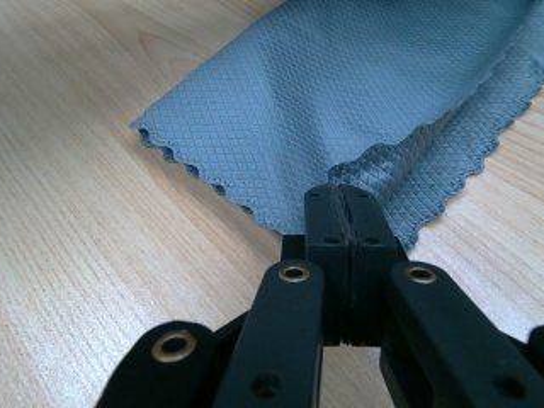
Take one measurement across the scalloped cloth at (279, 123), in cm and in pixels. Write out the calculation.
Real size ≈ 14.8 cm
Edge pixels: (135, 123), (510, 123)
Size in pixels = 510 - 135 = 375 px
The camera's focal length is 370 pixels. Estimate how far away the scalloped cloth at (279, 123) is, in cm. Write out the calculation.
Distance from the camera = focal length * real size / size in pixels = 370 * 14.8 / 375 = 14.6 cm
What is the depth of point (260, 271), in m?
0.12
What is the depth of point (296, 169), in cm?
11.7
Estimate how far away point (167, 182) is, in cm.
14.0
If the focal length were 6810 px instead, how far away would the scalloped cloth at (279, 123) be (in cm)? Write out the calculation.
Distance from the camera = focal length * real size / size in pixels = 6810 * 14.8 / 375 = 268.8 cm
